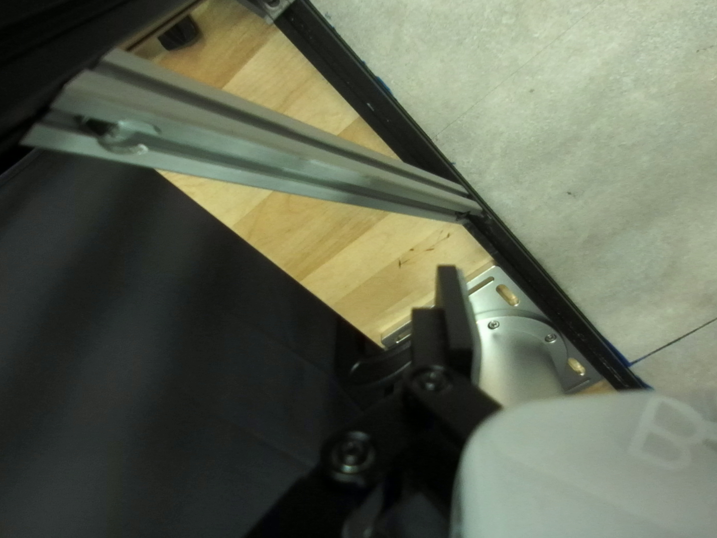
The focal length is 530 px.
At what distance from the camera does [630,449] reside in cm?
7.1

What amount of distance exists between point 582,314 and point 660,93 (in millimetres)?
196

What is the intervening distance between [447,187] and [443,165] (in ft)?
0.144

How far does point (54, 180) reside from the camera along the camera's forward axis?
1.426 feet

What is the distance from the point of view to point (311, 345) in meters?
0.524

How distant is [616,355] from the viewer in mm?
490

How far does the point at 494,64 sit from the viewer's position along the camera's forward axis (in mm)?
334

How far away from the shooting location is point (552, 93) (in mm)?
344

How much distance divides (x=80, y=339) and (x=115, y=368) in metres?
0.032

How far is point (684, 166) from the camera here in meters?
0.375

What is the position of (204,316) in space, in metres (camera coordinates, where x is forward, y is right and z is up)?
(0.474, -0.134, -0.041)

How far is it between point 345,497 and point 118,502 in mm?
345

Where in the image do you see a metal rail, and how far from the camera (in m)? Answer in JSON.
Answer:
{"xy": [276, 149], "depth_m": 0.169}

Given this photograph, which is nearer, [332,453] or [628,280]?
[332,453]

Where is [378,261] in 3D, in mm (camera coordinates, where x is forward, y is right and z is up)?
(430, 17, 6)

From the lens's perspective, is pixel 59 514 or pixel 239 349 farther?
pixel 239 349

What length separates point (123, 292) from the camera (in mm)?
431

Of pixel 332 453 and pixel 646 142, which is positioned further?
pixel 646 142
